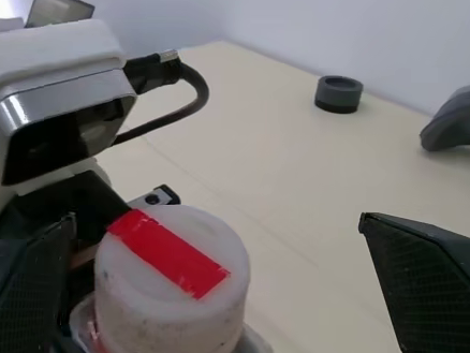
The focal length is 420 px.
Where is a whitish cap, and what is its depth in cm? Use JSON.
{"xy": [171, 279], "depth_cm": 10.0}
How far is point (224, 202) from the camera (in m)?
0.419
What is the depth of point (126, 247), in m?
0.108
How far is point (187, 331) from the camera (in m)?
0.094
